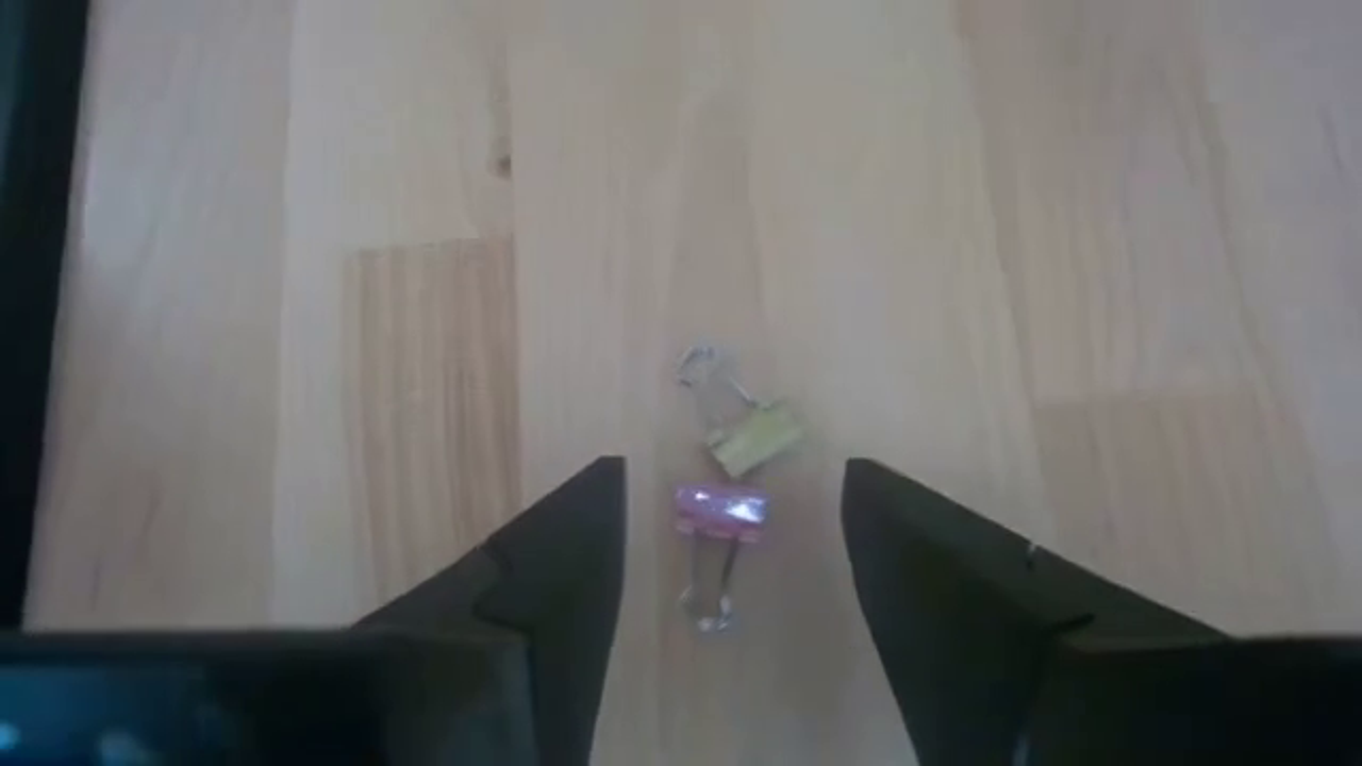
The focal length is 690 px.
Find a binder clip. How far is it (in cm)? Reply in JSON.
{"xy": [720, 511], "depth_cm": 11.6}
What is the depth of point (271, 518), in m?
0.121
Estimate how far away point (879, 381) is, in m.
0.123
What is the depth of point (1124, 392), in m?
0.121
